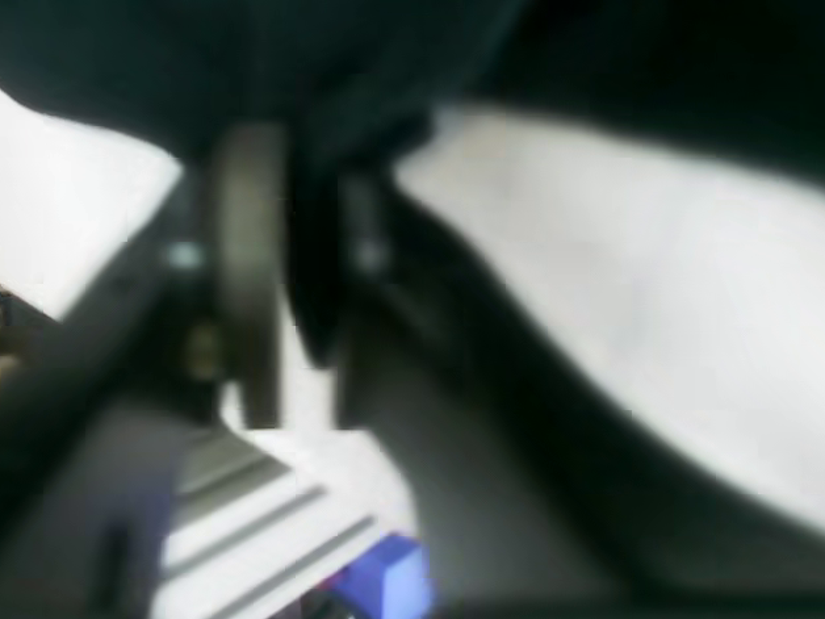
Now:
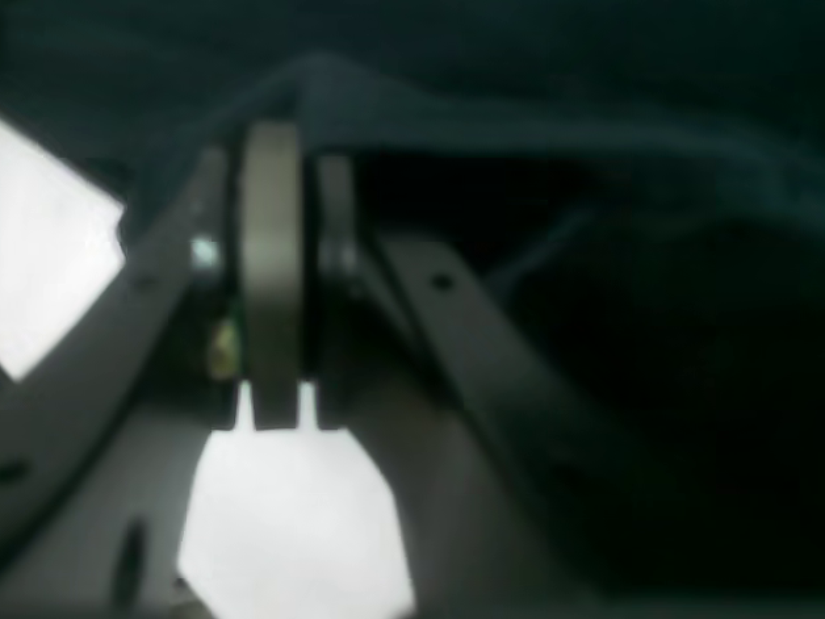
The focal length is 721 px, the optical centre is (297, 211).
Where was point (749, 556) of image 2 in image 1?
on the gripper
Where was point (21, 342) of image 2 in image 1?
out of view
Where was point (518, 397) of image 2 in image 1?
on the gripper
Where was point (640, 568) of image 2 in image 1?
on the gripper
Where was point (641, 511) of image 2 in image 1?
on the gripper
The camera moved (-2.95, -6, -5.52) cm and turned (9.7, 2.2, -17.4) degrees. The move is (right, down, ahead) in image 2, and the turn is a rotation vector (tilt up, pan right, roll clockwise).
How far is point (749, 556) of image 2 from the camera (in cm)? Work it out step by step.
Match in image 1: it moves with the camera, so can't triangulate
Depth ≈ 4.9 cm
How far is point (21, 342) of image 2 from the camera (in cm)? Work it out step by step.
Match in image 1: out of view, so can't triangulate
Depth ≈ 39.7 cm
